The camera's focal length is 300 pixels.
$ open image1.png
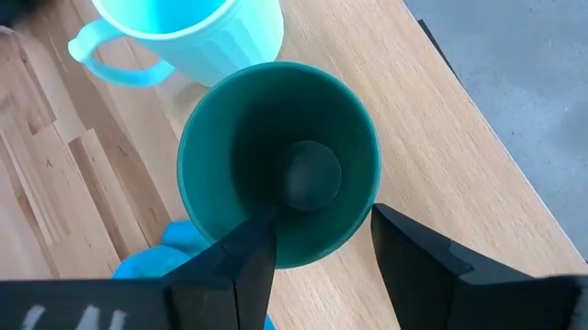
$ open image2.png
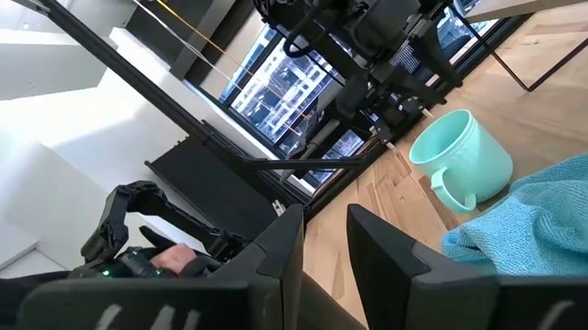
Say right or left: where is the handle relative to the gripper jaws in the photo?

Right

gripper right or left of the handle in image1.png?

Right

